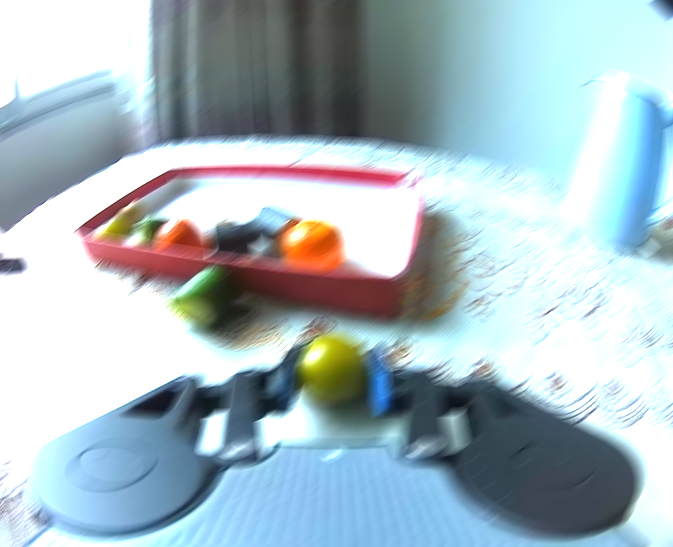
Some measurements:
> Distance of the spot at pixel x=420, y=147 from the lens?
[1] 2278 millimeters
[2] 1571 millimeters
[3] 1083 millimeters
[3] 1083 millimeters
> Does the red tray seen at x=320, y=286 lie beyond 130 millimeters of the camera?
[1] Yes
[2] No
[1] Yes
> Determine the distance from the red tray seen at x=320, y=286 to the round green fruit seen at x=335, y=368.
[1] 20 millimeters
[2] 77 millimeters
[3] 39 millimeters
[2] 77 millimeters
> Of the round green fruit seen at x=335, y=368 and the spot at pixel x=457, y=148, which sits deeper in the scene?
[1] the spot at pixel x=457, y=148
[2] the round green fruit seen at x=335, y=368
[1] the spot at pixel x=457, y=148
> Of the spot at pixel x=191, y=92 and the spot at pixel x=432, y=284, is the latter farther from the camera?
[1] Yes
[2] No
[2] No
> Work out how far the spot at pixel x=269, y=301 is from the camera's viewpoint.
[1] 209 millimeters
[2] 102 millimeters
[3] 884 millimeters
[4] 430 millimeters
[1] 209 millimeters
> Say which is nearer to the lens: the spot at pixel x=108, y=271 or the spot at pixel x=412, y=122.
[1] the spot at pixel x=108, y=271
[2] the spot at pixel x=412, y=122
[1] the spot at pixel x=108, y=271
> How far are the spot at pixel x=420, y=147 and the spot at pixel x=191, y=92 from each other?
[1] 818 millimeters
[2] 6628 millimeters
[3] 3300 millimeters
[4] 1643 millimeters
[1] 818 millimeters
